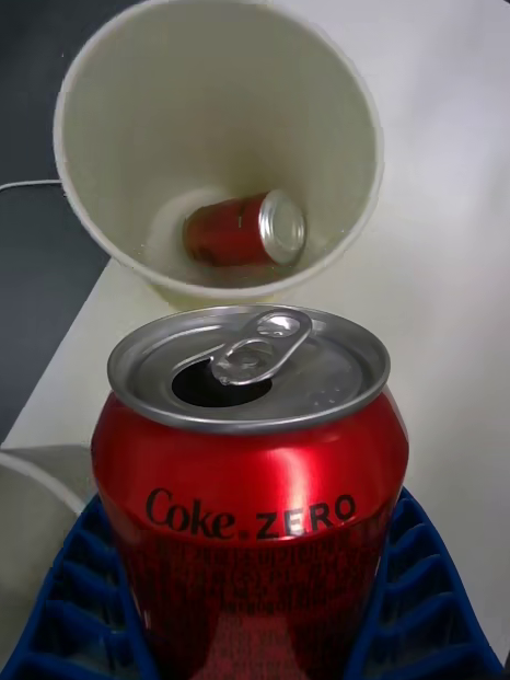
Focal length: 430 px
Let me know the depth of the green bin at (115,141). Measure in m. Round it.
0.34 metres

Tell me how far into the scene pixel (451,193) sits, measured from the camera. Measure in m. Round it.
0.56 metres

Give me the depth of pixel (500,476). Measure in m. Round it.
0.52 metres

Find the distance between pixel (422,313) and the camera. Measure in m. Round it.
0.53 metres

